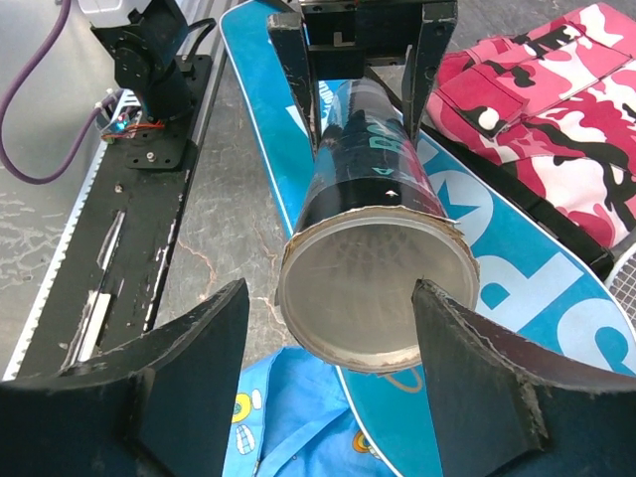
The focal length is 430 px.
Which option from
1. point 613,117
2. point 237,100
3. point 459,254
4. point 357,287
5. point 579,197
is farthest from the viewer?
point 237,100

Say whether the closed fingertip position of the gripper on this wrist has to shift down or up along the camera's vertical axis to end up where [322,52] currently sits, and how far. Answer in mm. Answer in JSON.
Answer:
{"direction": "up", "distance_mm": 147}

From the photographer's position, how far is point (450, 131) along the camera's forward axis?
48.7 centimetres

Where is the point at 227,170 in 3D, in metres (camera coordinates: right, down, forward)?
(-0.107, -0.081, 0.513)

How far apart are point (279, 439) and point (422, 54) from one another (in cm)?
30.5

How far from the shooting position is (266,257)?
1.482 ft

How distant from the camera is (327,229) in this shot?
139 mm

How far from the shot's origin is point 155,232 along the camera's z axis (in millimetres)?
480

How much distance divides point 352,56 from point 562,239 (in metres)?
0.251

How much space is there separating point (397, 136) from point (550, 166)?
0.891ft

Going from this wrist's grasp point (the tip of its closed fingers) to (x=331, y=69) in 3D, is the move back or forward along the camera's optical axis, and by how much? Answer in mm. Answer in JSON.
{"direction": "forward", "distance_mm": 170}

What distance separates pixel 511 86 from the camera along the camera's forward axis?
49.0 centimetres

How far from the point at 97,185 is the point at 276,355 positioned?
0.317 metres

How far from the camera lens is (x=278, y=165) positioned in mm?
491

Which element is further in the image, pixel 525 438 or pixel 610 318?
pixel 610 318

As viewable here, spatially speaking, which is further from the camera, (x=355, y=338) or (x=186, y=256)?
(x=186, y=256)

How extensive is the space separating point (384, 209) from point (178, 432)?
85 mm

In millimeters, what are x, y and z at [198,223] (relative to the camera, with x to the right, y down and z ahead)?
(-132, -17, 482)

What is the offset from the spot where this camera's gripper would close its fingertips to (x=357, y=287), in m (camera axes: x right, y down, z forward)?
(0.010, 0.001, 0.011)

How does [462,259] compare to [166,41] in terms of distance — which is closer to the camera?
[462,259]

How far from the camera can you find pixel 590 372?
0.231ft

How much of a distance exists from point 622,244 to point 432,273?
1.203 feet

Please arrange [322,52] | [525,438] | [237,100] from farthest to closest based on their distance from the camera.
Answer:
[237,100]
[322,52]
[525,438]

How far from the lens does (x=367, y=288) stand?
161 millimetres

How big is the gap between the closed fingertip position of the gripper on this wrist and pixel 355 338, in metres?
0.024

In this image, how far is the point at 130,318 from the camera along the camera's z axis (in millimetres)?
435

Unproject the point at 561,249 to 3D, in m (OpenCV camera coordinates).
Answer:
(0.219, 0.010, 0.374)
